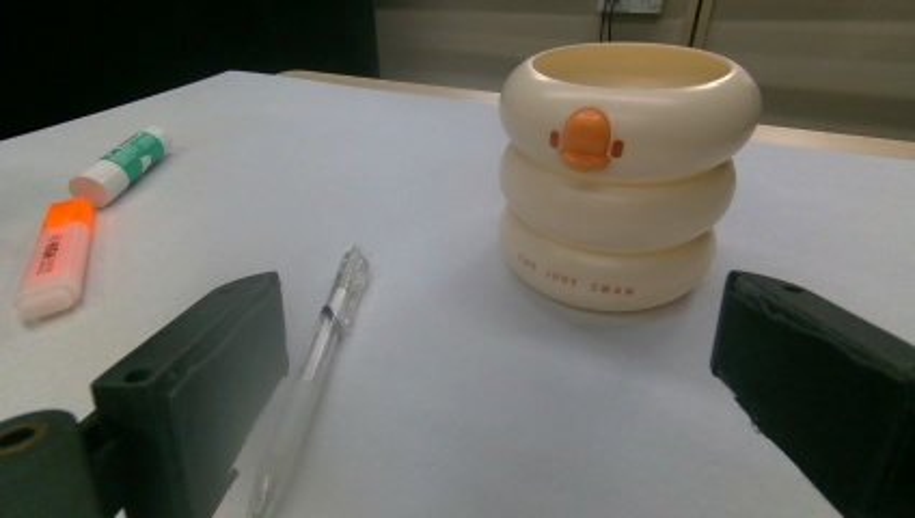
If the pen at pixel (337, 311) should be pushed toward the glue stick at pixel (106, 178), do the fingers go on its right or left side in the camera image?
Right

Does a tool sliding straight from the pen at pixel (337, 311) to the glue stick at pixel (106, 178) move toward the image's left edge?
Yes

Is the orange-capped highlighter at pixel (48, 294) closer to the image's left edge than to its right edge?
Yes

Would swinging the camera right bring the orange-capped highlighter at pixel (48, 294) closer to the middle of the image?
No

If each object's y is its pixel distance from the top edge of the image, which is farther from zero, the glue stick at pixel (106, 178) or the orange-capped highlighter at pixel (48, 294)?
The orange-capped highlighter

